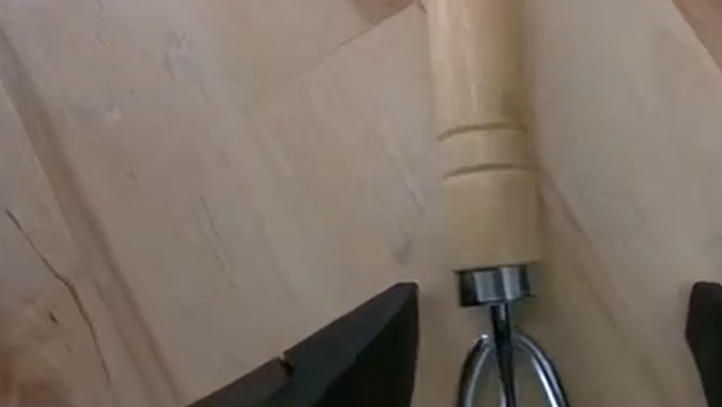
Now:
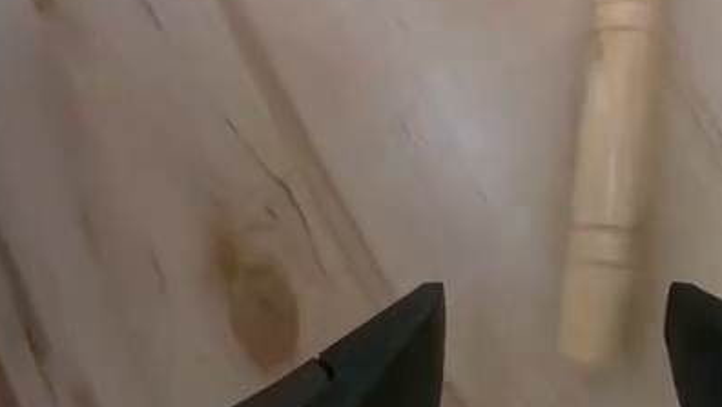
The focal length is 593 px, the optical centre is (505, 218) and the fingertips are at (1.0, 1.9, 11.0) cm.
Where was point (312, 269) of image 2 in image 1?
[98, 384]
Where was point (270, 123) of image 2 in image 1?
[57, 213]
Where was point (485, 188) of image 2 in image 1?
[297, 284]
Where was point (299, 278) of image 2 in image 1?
[83, 396]
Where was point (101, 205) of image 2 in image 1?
out of view
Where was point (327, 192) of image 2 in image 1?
[117, 291]
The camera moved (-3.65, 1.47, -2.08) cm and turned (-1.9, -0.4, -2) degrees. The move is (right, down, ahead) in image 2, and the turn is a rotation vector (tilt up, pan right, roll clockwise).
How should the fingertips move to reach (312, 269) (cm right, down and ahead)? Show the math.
Match in image 1: (98, 384)
Lens distortion: small
Without the rotation = (98, 384) rotated by (1.9, 0.4, 2) degrees = (102, 348)
Parallax in x = 102 - 312 = -210 px
Pixels from centre = 102 - 505 = -403 px
Depth = (focal length * move right - pixels from centre * move ahead) / parallax = (593 * (-3.65) - (-403) * (-2.08)) / (-210) = (-2164.45 - 838.24) / (-210) = -3002.69 / (-210) = 14.3 cm
Right of the camera = (x - centre x) * depth / focal length = (312 - 505) * 14.3 / 593 = -4.7 cm
Down from the camera = (y - centre y) * depth / focal length = (269 - 218) * 14.3 / 593 = 1.2 cm
From the fingertips = (right, down, depth) - fingertips = (-4.7, 1.2, 14.3) - (1.0, 1.9, 11.0) = (-5.7, -0.7, 3.3) cm
Would closing now pinch that exact spot? no
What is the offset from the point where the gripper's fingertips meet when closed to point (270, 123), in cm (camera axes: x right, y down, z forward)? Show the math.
Match in image 1: (57, 213)
Lens distortion: small
Without the rotation = (57, 213) rotated by (1.9, 0.4, 2) degrees = (64, 178)
Parallax in x = 64 - 270 = -206 px
Pixels from centre = 64 - 505 = -441 px
Depth = (focal length * move right - pixels from centre * move ahead) / parallax = (593 * (-3.65) - (-441) * (-2.08)) / (-206) = (-2164.45 - 917.28) / (-206) = -3081.73 / (-206) = 15.0 cm
Right of the camera = (x - centre x) * depth / focal length = (270 - 505) * 15.0 / 593 = -5.9 cm
Down from the camera = (y - centre y) * depth / focal length = (123 - 218) * 15.0 / 593 = -2.4 cm
From the fingertips = (right, down, depth) - fingertips = (-5.9, -2.4, 15.0) - (1.0, 1.9, 11.0) = (-6.9, -4.3, 4.0) cm
Would closing now pinch that exact spot? no
